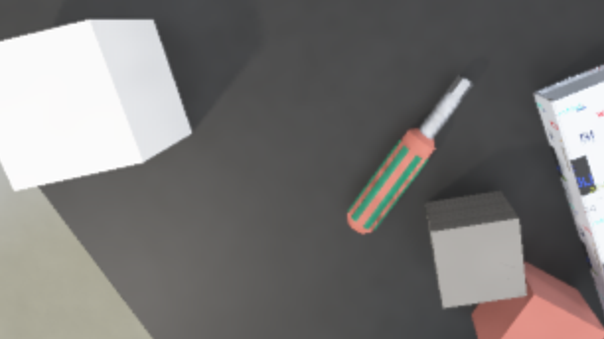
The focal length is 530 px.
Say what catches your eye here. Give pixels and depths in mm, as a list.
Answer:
- block (476, 249): 245 mm
- cube (75, 99): 238 mm
- screwdriver (403, 164): 266 mm

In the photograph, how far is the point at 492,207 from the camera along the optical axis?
25.7cm

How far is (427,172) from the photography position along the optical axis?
0.282 meters

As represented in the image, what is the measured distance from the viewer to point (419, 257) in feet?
0.973

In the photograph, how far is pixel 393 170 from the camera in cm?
26.8
